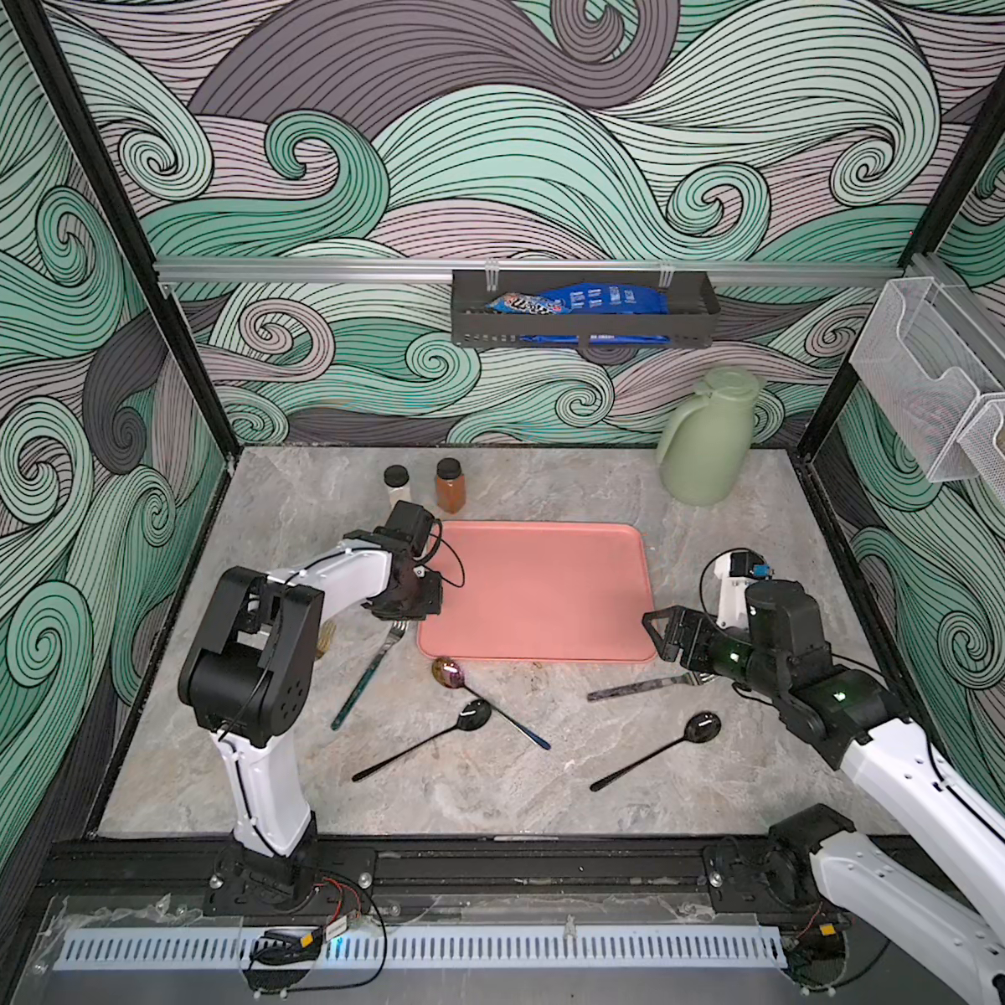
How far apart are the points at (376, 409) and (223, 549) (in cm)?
39.7
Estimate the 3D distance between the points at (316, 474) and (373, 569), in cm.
54.9
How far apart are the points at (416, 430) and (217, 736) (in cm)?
79.3
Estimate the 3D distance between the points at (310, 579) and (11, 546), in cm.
41.5
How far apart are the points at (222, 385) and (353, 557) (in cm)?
67.7
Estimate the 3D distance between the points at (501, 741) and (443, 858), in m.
0.162
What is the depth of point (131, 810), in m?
0.803
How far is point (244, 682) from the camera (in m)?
0.506
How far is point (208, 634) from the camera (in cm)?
52.0
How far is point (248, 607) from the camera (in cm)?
56.0
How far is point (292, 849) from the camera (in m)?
0.635
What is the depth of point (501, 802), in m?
0.811
